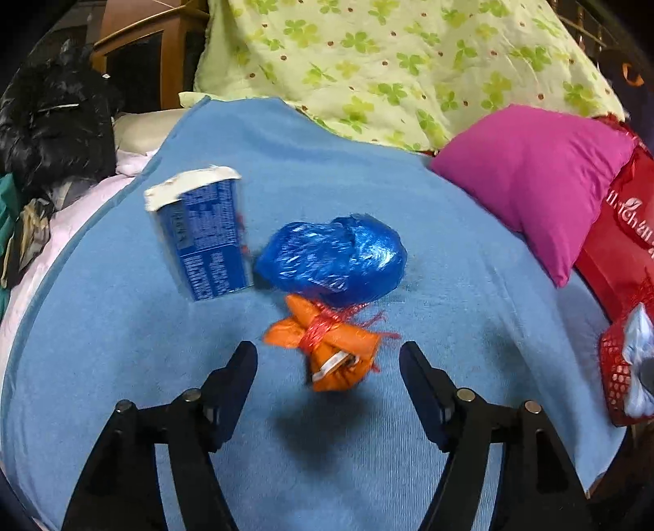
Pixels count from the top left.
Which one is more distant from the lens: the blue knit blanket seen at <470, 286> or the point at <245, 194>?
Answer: the point at <245, 194>
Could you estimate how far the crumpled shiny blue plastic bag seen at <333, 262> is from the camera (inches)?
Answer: 6.0 inches
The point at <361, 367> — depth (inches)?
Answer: 5.7 inches
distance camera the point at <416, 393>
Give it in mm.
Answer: 90 millimeters
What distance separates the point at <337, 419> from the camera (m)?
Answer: 0.133 meters
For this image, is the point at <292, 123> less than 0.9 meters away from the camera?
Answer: yes
